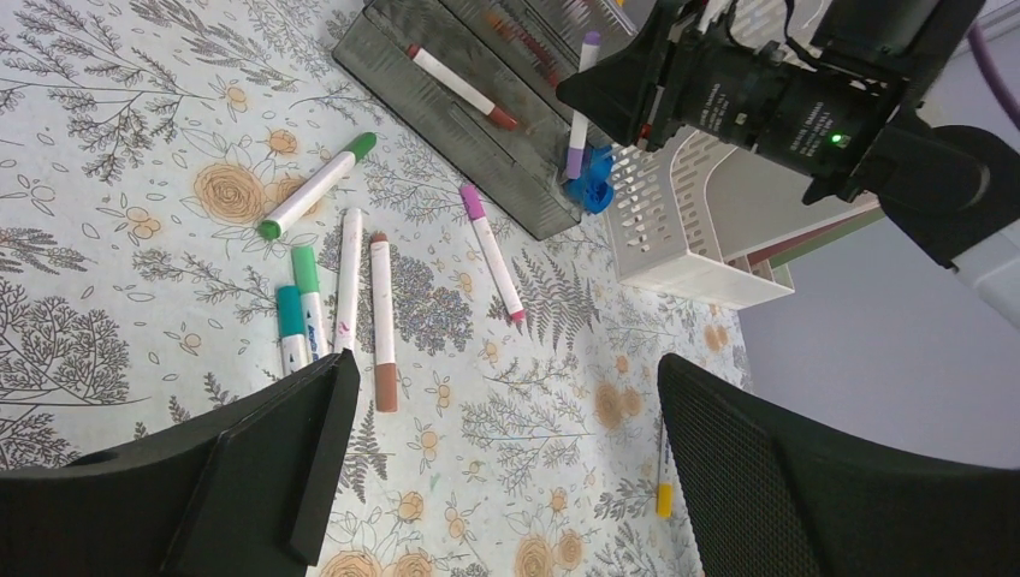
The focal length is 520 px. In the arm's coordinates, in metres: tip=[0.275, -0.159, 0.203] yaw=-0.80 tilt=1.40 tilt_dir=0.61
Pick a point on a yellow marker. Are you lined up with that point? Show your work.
Yellow marker: pixel (664, 499)
Going straight down, the gripper lands at: (256, 445)
Gap right in the picture ≈ 0.389 m
Gap up in the picture ≈ -0.003 m
Picture right, in the arm's axes = (cos(yaw), sin(yaw)) = (cos(-0.80), sin(-0.80)) = (0.697, -0.717)
Picture up, in the arm's axes = (-sin(yaw), cos(yaw)) = (0.717, 0.697)
Move = gap right × picture right + gap up × picture up = 0.389 × (0.697, -0.717) + (-0.003) × (0.717, 0.697) = (0.269, -0.281) m
Target = tip + move = (0.275, -0.159) + (0.269, -0.281) = (0.544, -0.440) m
Distance to move = √(0.269² + (-0.281)²) = 0.389 m
Lined up (within 0.02 m)? 0.389 ≥ 0.02, so no
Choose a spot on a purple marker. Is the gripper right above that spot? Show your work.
Purple marker: pixel (589, 48)
Going straight down, the gripper lands at: (256, 445)
Gap right in the picture ≈ 0.125 m
Gap up in the picture ≈ 0.286 m
Picture right, in the arm's axes = (cos(yaw), sin(yaw)) = (cos(-0.80), sin(-0.80)) = (0.697, -0.717)
Picture up, in the arm's axes = (-sin(yaw), cos(yaw)) = (0.717, 0.697)
Move = gap right × picture right + gap up × picture up = 0.125 × (0.697, -0.717) + 0.286 × (0.717, 0.697) = (0.292, 0.110) m
Target = tip + move = (0.275, -0.159) + (0.292, 0.110) = (0.567, -0.049) m
Distance to move = √(0.292² + 0.110²) = 0.312 m
Lined up (within 0.02 m)? 0.312 ≥ 0.02, so no
